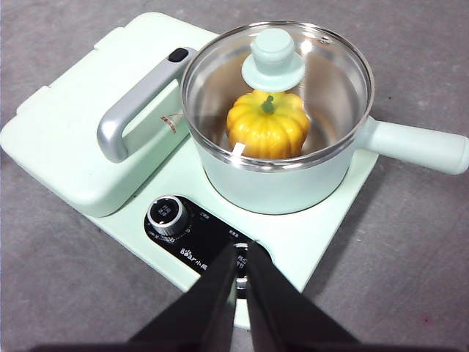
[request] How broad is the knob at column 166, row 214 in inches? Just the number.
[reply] 1.3
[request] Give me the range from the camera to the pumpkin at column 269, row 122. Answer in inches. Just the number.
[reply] 12.0
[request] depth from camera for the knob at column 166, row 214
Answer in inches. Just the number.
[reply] 11.8
